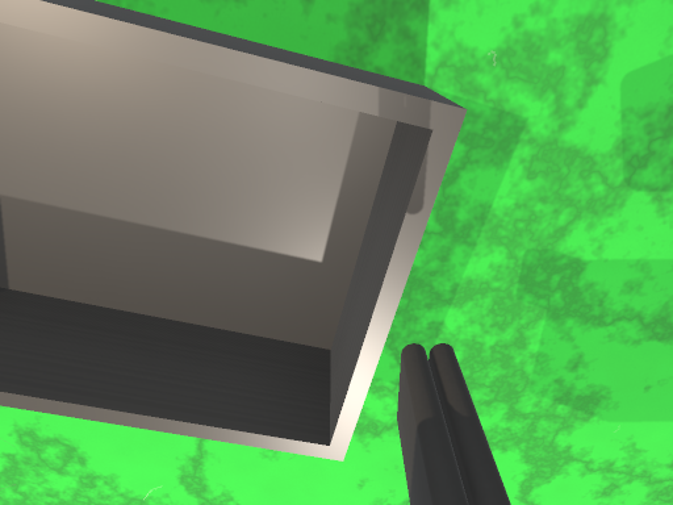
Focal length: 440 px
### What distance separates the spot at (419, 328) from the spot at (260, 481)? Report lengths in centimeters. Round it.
Approx. 13cm.

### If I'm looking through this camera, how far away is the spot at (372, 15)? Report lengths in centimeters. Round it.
Approx. 14cm.

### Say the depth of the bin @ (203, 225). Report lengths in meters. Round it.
Approx. 0.17m.

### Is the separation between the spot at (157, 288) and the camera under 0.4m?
Yep.

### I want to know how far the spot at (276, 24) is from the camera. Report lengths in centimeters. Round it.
Approx. 14cm.

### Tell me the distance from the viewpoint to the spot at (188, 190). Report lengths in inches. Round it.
Approx. 6in.

